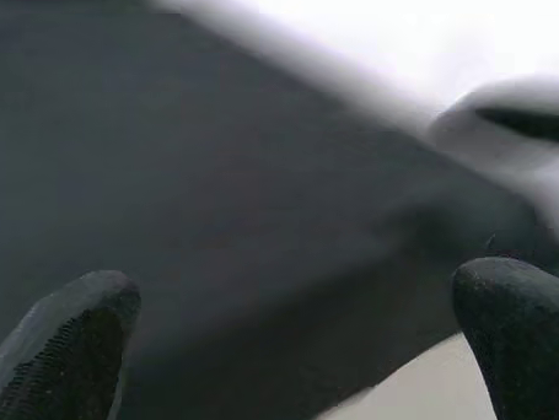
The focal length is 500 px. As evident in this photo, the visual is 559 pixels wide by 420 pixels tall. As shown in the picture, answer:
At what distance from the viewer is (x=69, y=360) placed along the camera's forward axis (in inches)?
2.73

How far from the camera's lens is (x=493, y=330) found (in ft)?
0.289

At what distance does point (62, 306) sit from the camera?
0.078 metres

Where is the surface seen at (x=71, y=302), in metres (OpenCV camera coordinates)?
(-0.033, 0.015, 0.079)

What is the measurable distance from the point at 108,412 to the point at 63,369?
0.073 feet

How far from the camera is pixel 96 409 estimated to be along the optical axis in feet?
0.258

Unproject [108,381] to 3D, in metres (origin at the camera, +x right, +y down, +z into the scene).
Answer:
(-0.029, 0.029, 0.084)

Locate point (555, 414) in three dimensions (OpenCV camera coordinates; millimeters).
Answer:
(39, 29, 72)

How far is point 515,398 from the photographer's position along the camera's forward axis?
0.082 meters

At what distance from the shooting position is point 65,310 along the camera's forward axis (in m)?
0.076

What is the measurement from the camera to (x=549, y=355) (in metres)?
0.073

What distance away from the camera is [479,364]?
94 mm

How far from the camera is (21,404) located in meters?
0.060
